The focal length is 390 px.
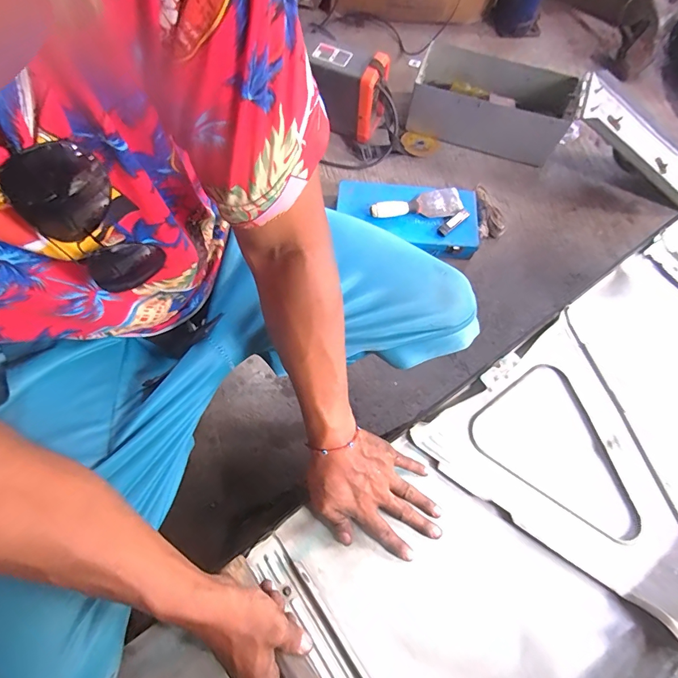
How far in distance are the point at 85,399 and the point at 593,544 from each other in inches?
25.24

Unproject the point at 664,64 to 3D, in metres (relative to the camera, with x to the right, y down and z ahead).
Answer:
(0.909, -0.766, 1.091)

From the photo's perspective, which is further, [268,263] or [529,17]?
[529,17]

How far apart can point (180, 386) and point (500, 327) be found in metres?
0.626

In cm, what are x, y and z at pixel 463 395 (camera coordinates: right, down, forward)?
(18.4, 8.4, 58.3)

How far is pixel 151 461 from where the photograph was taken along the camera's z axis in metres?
0.408

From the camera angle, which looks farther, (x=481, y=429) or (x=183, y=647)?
(x=481, y=429)

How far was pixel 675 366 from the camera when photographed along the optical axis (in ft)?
2.032

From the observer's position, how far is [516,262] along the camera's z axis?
0.865 meters

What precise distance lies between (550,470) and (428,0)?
3.943ft

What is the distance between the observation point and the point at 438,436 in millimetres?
555

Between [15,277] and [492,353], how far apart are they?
2.420 ft

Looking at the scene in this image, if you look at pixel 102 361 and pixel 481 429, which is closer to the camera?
pixel 102 361

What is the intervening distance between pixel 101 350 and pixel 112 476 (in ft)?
0.453

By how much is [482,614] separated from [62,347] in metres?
0.576

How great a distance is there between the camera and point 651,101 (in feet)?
3.330

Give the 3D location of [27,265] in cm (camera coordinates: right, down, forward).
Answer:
(-21.3, -5.0, 27.1)

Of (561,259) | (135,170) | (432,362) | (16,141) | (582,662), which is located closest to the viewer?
(16,141)

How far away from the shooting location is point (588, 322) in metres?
0.627

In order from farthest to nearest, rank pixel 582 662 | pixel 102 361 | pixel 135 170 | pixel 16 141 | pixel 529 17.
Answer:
pixel 529 17, pixel 582 662, pixel 102 361, pixel 135 170, pixel 16 141

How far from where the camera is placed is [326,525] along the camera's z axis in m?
0.500

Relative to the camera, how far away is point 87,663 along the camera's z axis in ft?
1.139

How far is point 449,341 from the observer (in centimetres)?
52.0
